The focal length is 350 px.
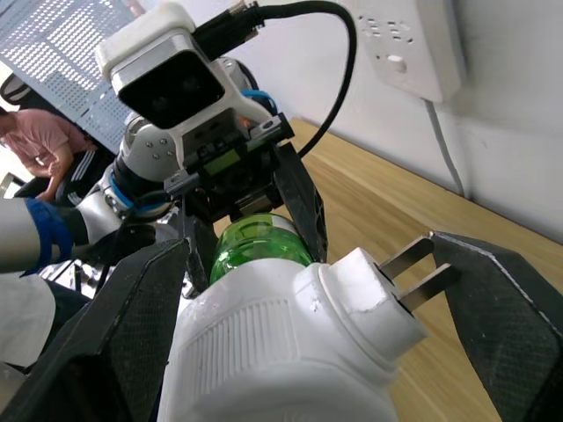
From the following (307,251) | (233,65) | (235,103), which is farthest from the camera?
(233,65)

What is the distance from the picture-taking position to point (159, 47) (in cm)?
14.1

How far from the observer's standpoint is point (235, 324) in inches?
3.38

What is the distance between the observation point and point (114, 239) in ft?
1.115

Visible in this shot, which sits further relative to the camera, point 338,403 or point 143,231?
point 143,231

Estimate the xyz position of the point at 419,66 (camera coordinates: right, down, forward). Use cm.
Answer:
(10.6, -11.0, 26.4)

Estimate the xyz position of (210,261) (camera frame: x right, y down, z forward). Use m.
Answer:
(-0.034, 0.026, 0.164)

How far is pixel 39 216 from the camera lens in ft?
1.049

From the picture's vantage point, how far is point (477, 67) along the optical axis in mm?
266

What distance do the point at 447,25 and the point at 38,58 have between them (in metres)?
1.459

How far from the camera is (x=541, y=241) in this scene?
0.339 meters

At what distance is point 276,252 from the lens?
13.1cm

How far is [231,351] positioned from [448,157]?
1.287 ft

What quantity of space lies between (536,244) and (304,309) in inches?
14.02

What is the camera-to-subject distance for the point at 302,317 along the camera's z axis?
83 mm

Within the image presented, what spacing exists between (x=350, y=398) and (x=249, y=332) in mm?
27

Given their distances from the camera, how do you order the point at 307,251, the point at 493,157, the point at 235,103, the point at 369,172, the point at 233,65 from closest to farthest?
1. the point at 307,251
2. the point at 235,103
3. the point at 233,65
4. the point at 493,157
5. the point at 369,172

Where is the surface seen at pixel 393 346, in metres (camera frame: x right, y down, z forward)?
(0.026, 0.033, 0.081)

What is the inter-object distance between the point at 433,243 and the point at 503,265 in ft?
0.090

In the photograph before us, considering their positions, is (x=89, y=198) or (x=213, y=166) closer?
(x=213, y=166)

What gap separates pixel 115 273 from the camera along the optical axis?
7.5cm

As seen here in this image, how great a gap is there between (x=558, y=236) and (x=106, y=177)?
1.492 ft
